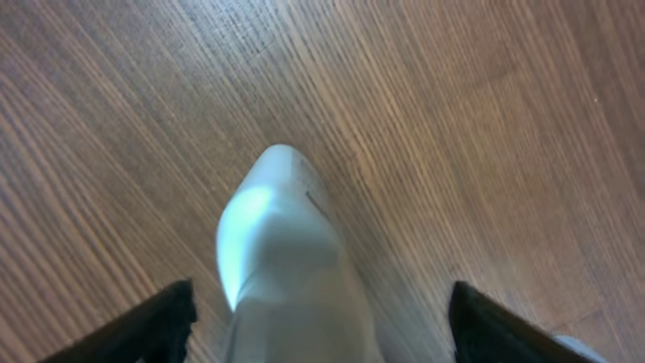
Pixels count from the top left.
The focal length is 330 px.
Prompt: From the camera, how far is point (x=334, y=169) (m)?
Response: Its depth is about 0.174 m.

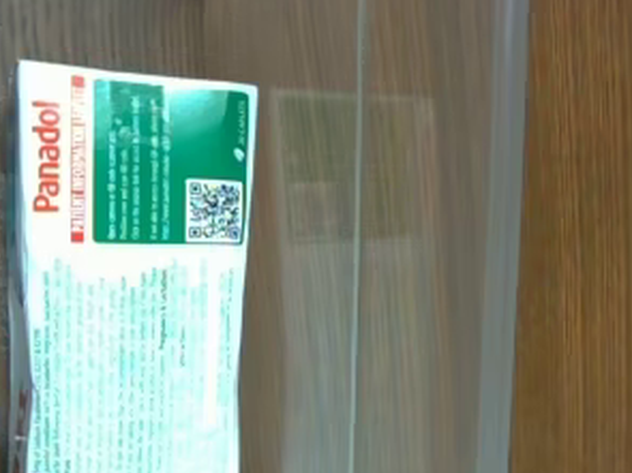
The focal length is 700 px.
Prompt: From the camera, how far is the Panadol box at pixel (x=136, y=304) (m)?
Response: Its depth is about 0.143 m.

